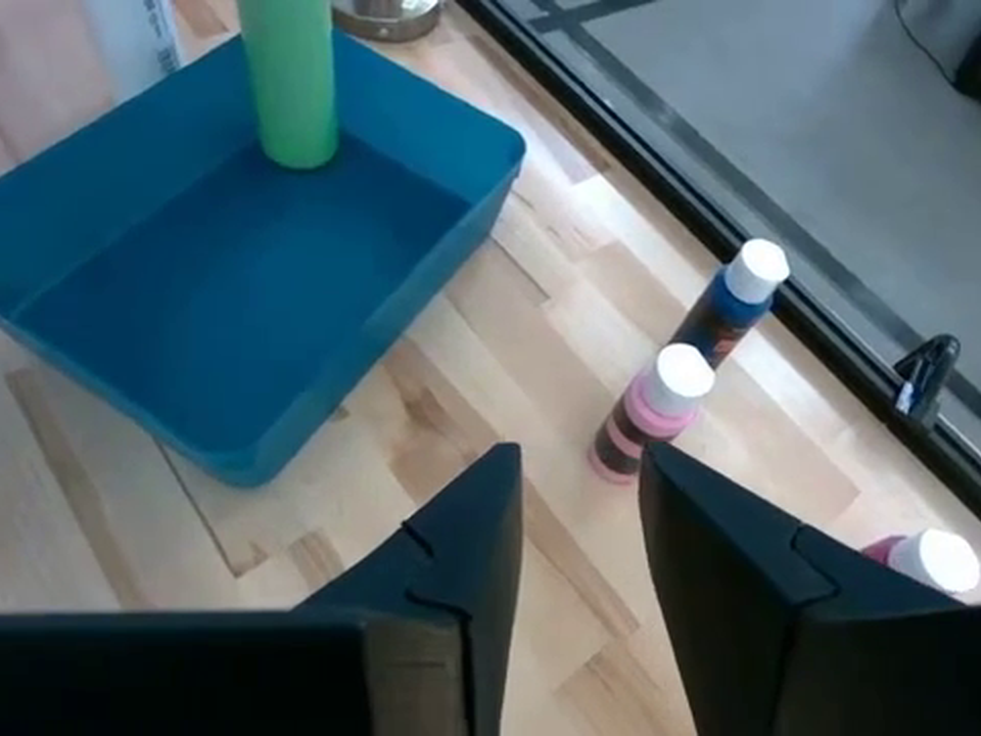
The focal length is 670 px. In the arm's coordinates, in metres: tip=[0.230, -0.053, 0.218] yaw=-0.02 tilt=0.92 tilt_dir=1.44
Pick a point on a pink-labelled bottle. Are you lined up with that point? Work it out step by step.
Pink-labelled bottle: pixel (655, 409)
Going straight down, the gripper lands at: (482, 666)
Gap right in the picture ≈ 0.068 m
Gap up in the picture ≈ 0.099 m
Picture right, in the arm's axes = (cos(yaw), sin(yaw)) = (cos(-0.02), sin(-0.02)) = (1.000, -0.020)
Picture up, in the arm's axes = (-sin(yaw), cos(yaw)) = (0.020, 1.000)
Move = gap right × picture right + gap up × picture up = 0.068 × (1.000, -0.020) + 0.099 × (0.020, 1.000) = (0.070, 0.098) m
Goal = tip + move = (0.230, -0.053) + (0.070, 0.098) = (0.300, 0.045) m
Distance to move = √(0.070² + 0.098²) = 0.120 m
Lined up (within 0.02 m)? 0.120 ≥ 0.02, so no
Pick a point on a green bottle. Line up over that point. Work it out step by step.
Green bottle: pixel (283, 52)
Going straight down, the gripper lands at: (482, 666)
Gap right in the picture ≈ -0.132 m
Gap up in the picture ≈ 0.294 m
Picture right, in the arm's axes = (cos(yaw), sin(yaw)) = (cos(-0.02), sin(-0.02)) = (1.000, -0.020)
Picture up, in the arm's axes = (-sin(yaw), cos(yaw)) = (0.020, 1.000)
Move = gap right × picture right + gap up × picture up = -0.132 × (1.000, -0.020) + 0.294 × (0.020, 1.000) = (-0.126, 0.297) m
Goal = tip + move = (0.230, -0.053) + (-0.126, 0.297) = (0.104, 0.244) m
Distance to move = √((-0.126)² + 0.297²) = 0.323 m
Lined up already (within 0.02 m)? 0.323 ≥ 0.02, so no
